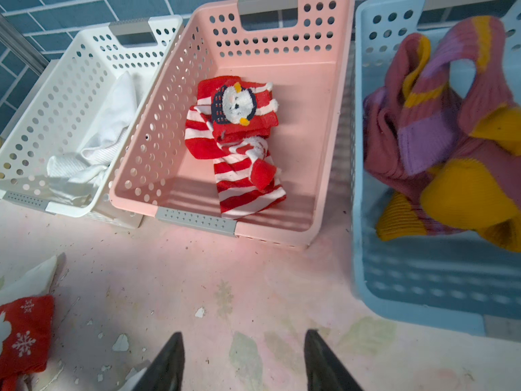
Straight-line range from the fingertips to the pink basket at <296, 56>: 37.5 cm.
The side of the gripper that the blue basket at <449, 282> is on is the right.
Depth-wise, along the approach, the blue basket at <449, 282> lies in front of the fingers by 10.0 cm.
